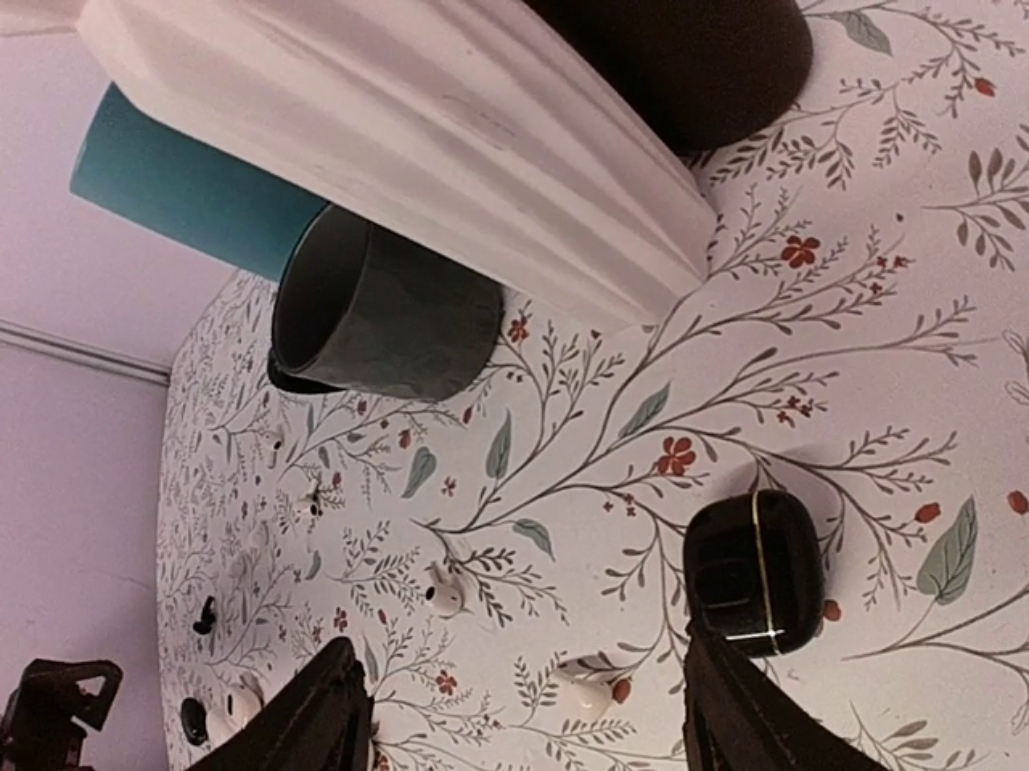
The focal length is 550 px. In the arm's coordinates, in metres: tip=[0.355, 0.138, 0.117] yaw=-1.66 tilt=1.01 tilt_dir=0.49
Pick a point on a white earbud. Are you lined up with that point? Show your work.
White earbud: at (444, 598)
Spot straight below the gripper: (704, 617)
Gap right in the picture ≈ -0.133 m
Gap up in the picture ≈ 0.006 m
Picture right, in the arm's axes = (cos(yaw), sin(yaw)) = (cos(-1.66), sin(-1.66)) = (-0.089, -0.996)
Picture up, in the arm's axes = (-sin(yaw), cos(yaw)) = (0.996, -0.089)
Move = gap right × picture right + gap up × picture up = -0.133 × (-0.089, -0.996) + 0.006 × (0.996, -0.089) = (0.018, 0.132) m
Goal = tip + move = (0.355, 0.138) + (0.018, 0.132) = (0.373, 0.270) m
Length of the move = √(0.018² + 0.132²) = 0.133 m
Lined up (within 0.02 m)? 0.133 ≥ 0.02, so no
